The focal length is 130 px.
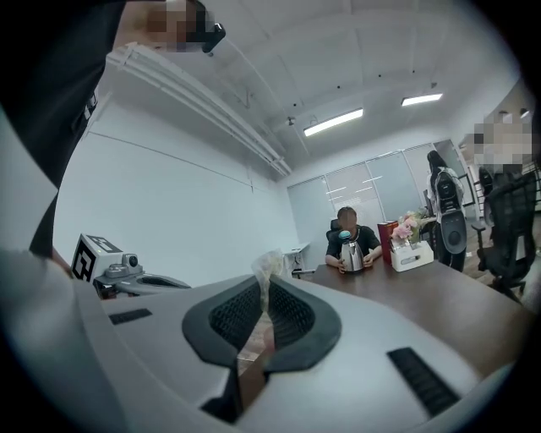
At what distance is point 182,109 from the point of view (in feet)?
4.606

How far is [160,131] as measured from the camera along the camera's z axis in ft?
3.585

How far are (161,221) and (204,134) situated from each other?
152.7 centimetres

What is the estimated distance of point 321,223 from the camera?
121.36 inches

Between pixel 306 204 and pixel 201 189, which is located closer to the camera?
pixel 201 189

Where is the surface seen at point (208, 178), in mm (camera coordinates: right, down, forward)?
(-832, -485, 1648)

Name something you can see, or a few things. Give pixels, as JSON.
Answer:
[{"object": "tea bag", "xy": [269, 269]}]

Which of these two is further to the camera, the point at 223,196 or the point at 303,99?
the point at 303,99

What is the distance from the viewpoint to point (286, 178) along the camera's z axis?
3.628 metres

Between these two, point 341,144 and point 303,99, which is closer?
point 303,99

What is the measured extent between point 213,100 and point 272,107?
68.86 inches

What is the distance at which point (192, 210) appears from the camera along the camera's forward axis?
52.79 inches

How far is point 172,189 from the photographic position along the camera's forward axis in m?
1.166

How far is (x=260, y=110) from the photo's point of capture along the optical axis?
2.405 meters

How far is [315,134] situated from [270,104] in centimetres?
162.0

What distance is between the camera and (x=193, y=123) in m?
1.559

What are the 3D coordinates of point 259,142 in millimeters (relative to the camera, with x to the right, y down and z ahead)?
(-152, -1264, 2120)

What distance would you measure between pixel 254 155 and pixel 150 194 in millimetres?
2500
